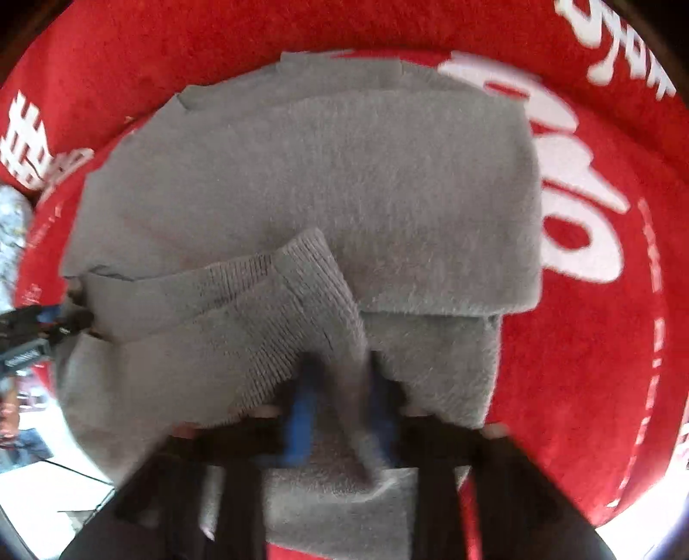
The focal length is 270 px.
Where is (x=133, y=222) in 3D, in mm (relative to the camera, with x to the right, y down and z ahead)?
(-171, -60, 167)

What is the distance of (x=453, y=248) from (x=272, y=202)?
0.327 feet

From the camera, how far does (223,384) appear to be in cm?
12.4

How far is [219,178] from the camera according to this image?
0.158 meters

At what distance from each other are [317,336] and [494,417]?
0.345ft

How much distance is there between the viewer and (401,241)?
0.119 meters

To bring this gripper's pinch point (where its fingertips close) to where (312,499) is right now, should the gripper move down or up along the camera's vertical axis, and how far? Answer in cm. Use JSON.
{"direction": "down", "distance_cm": 5.9}

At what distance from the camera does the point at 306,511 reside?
98mm

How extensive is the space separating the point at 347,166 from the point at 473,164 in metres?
0.070

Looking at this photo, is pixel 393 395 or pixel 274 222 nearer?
pixel 393 395

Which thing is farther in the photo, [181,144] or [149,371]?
[181,144]

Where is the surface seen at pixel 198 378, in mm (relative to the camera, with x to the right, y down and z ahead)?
(-77, 46, 126)

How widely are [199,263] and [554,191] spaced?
236mm

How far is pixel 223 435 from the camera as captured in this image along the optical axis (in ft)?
0.222

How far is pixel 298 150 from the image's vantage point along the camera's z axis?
14.7cm

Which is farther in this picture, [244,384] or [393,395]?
[244,384]

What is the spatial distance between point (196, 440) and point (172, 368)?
8.6 cm

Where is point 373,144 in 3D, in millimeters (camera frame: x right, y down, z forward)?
(19, -85, 133)

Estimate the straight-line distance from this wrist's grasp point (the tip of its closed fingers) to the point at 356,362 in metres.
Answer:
0.024

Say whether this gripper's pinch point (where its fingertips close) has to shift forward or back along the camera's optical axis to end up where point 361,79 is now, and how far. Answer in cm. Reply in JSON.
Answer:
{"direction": "forward", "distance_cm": 2.9}

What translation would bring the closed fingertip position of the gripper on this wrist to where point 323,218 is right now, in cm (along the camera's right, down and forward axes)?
(-0.9, -7.5, 0.2)

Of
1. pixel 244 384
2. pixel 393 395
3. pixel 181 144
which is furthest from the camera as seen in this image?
pixel 181 144

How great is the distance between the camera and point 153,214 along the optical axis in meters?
0.165

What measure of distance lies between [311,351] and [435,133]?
13.6cm

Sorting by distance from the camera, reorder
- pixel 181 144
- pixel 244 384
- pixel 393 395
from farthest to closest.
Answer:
pixel 181 144 → pixel 244 384 → pixel 393 395

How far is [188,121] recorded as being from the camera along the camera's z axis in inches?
7.41

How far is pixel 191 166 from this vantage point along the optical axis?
16.7 centimetres
